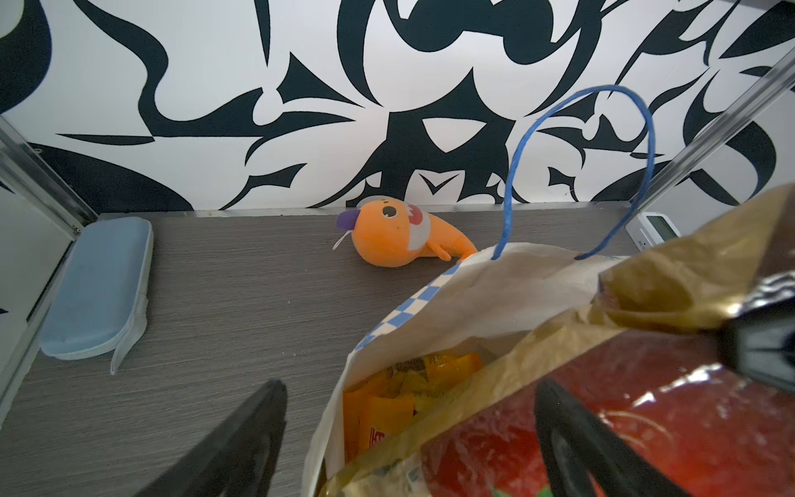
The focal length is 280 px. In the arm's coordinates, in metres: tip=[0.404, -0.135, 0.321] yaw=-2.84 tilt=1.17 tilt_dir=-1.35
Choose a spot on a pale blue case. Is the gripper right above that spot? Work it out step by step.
Pale blue case: at (99, 288)
Going straight down, the gripper lands at: (356, 461)
Error right in the picture ≈ -0.335 m
Error up in the picture ≈ 0.152 m
Picture right, in the arm's axes = (cos(yaw), sin(yaw)) = (cos(-2.84), sin(-2.84)) = (-0.955, -0.297)
Picture up, in the arm's axes = (-sin(yaw), cos(yaw)) = (0.297, -0.955)
Move = error right × picture right + error up × picture up = -0.335 × (-0.955, -0.297) + 0.152 × (0.297, -0.955) = (0.365, -0.046) m
Goal = tip + move = (0.404, -0.135) + (0.365, -0.046) = (0.769, -0.181) m
Distance to move = √(0.365² + (-0.046)²) = 0.368 m
Lined up (within 0.02 m)? 0.368 ≥ 0.02, so no
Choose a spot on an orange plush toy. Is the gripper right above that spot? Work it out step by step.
Orange plush toy: at (400, 237)
Going straight down, the gripper lands at: (356, 461)
Error right in the picture ≈ 0.031 m
Error up in the picture ≈ 0.238 m
Picture right, in the arm's axes = (cos(yaw), sin(yaw)) = (cos(-2.84), sin(-2.84)) = (-0.955, -0.297)
Picture up, in the arm's axes = (-sin(yaw), cos(yaw)) = (0.297, -0.955)
Move = error right × picture right + error up × picture up = 0.031 × (-0.955, -0.297) + 0.238 × (0.297, -0.955) = (0.041, -0.236) m
Goal = tip + move = (0.404, -0.135) + (0.041, -0.236) = (0.445, -0.371) m
Distance to move = √(0.041² + (-0.236)²) = 0.240 m
Lined up (within 0.02 m)? 0.240 ≥ 0.02, so no
